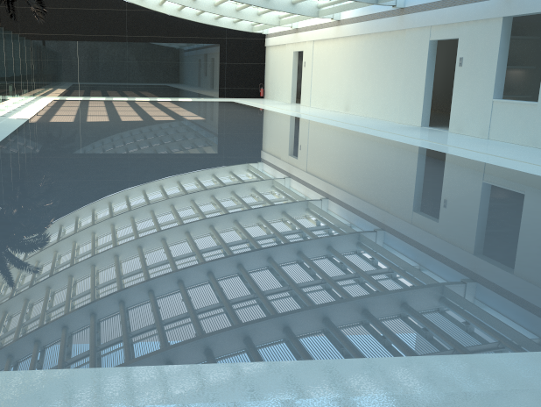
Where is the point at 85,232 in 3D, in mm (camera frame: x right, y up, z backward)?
(-1737, -261, -7091)

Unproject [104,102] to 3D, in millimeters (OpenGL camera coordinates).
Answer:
(-7494, 4528, -34887)

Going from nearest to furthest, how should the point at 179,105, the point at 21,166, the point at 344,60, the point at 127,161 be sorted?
the point at 21,166
the point at 127,161
the point at 344,60
the point at 179,105

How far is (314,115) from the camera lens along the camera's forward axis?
2685 cm

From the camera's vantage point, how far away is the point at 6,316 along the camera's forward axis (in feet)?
14.9

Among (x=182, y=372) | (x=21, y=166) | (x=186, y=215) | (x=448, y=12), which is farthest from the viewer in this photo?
(x=448, y=12)

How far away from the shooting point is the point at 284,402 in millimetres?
3380

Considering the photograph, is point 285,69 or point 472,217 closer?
point 472,217

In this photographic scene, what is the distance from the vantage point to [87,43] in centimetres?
3826

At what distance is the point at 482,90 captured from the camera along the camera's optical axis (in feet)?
61.5

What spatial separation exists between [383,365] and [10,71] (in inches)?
1027

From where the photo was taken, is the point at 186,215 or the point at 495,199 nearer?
the point at 186,215

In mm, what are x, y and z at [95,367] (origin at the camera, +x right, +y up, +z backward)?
(-895, -833, -3800)

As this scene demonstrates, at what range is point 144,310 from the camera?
4.77 metres

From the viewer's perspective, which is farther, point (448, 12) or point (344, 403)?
point (448, 12)

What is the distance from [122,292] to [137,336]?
918mm

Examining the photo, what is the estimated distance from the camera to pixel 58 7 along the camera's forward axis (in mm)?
38944

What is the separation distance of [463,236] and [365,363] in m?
3.73

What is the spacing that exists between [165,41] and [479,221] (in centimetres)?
3406

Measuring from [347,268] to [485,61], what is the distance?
13.8 metres

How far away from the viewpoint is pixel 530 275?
604cm

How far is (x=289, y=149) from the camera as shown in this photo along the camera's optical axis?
15.4 metres

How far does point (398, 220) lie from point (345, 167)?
4504mm
